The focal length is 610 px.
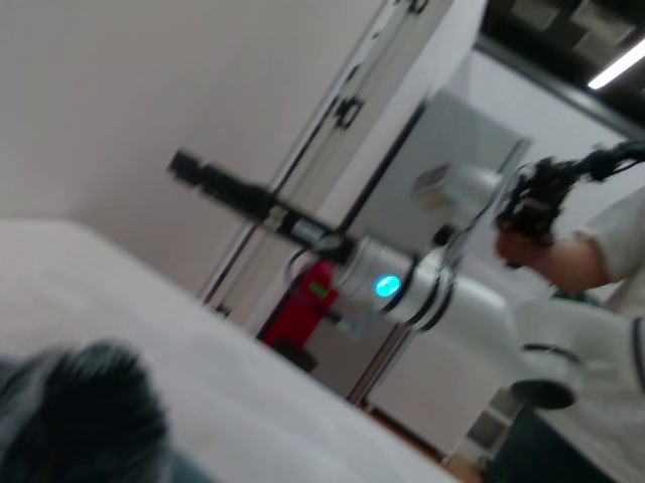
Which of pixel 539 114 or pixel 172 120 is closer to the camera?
pixel 172 120

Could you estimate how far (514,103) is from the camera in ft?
6.983

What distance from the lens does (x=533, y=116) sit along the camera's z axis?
6.982 ft

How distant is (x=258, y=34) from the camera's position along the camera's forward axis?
0.752 meters

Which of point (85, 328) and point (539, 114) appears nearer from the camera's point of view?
point (85, 328)

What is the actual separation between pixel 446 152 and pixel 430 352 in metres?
0.746

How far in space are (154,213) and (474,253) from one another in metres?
1.443

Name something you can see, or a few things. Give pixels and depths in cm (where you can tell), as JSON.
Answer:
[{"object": "table", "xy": [152, 322], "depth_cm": 56.1}, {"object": "shorts", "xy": [82, 424]}]

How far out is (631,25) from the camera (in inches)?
93.88

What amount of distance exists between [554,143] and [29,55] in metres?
1.965

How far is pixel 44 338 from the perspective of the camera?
42.9 cm

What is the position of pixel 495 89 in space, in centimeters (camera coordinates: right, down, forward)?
(61.8, -53.6, 212.8)

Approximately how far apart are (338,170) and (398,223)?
590 millimetres

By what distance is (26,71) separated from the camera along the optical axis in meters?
0.475

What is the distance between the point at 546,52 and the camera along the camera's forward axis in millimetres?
2438

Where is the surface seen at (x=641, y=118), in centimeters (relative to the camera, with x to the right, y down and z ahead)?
(127.2, -49.4, 242.2)

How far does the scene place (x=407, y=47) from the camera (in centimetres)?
113.9

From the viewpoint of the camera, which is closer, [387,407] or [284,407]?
[284,407]
